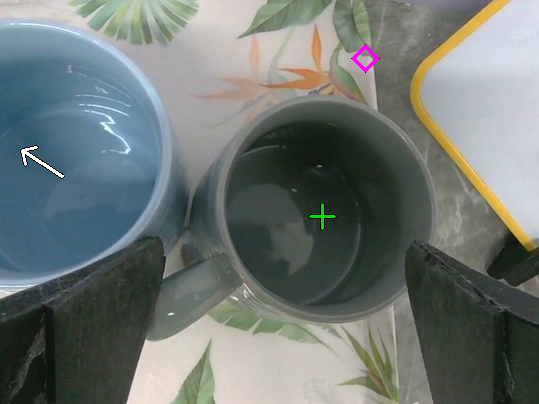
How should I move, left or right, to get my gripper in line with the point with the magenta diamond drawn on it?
right
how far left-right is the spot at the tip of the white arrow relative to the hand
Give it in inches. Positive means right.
-5.0
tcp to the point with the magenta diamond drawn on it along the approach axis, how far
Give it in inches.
6.1
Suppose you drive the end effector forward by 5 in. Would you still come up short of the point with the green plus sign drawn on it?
nope
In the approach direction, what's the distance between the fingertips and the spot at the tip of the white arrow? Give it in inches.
2.4
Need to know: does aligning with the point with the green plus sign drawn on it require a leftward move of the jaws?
nope
